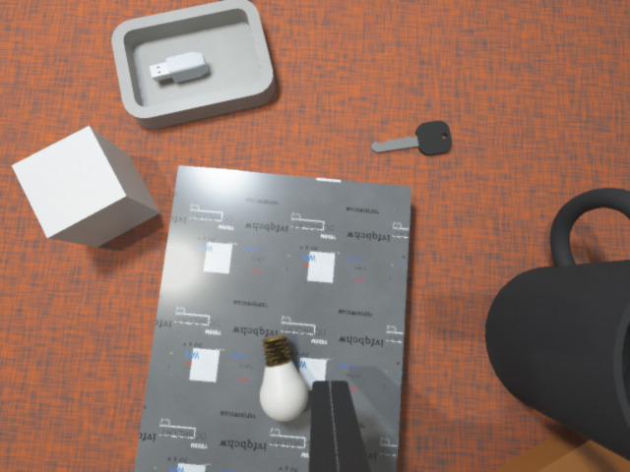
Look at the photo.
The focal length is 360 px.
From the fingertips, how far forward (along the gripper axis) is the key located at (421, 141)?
~4.3 in
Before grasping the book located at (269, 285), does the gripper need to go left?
yep
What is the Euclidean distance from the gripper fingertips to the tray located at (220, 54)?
~8.7 in
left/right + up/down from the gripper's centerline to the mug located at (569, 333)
4.1 in right and 0.8 in up
